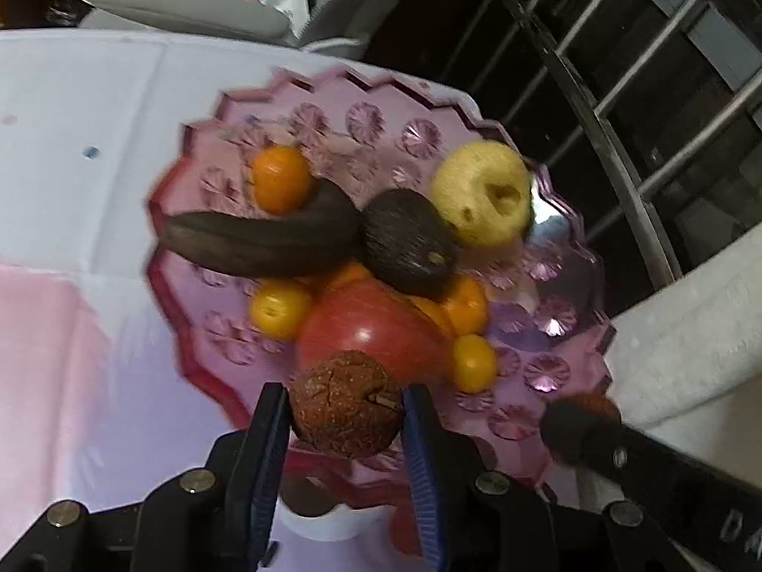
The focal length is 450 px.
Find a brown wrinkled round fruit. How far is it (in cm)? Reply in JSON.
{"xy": [346, 404], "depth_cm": 10.7}
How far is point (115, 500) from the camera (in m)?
0.19
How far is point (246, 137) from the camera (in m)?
0.25
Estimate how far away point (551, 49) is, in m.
0.47
